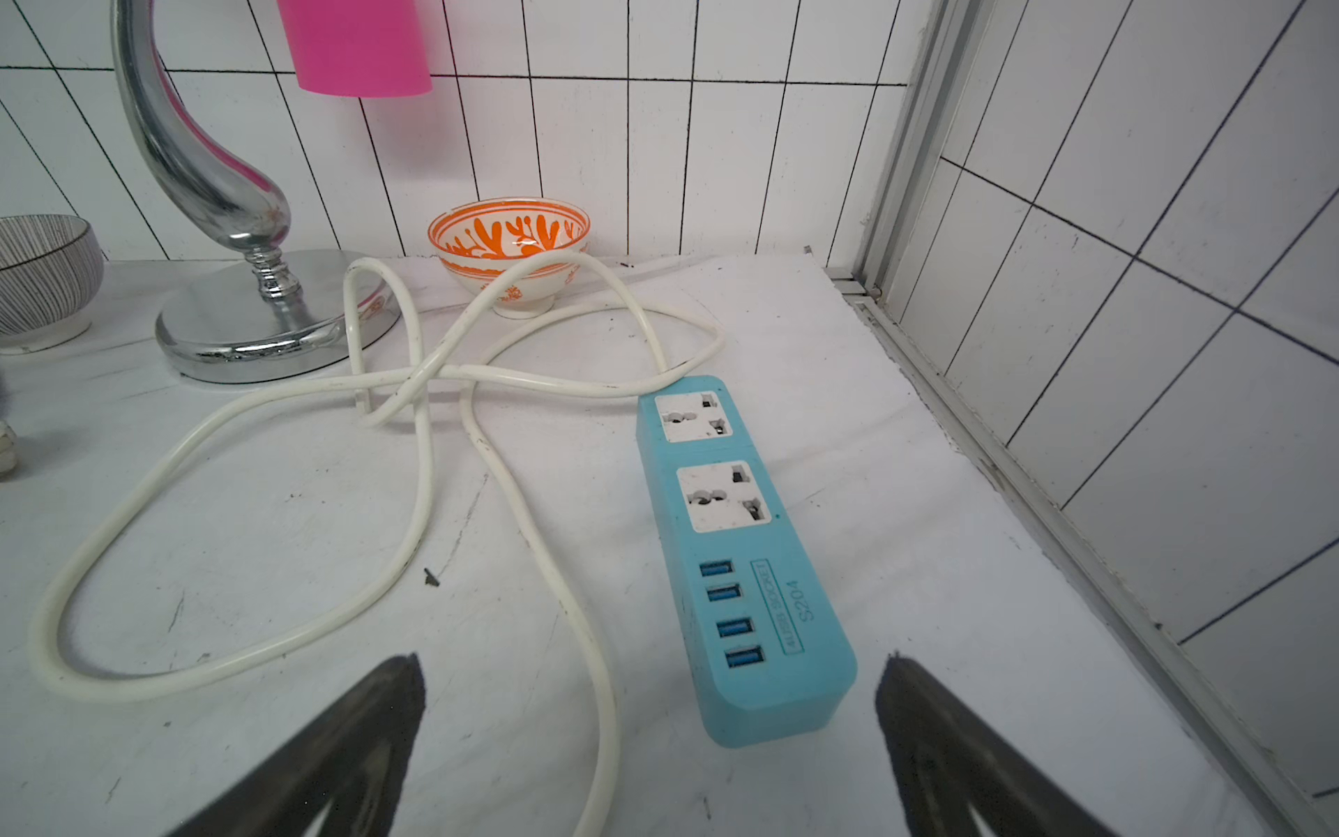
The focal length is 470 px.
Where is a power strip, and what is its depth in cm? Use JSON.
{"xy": [764, 637], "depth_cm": 15.1}
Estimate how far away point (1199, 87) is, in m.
0.201
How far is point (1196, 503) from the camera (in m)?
0.210
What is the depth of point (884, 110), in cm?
38.5
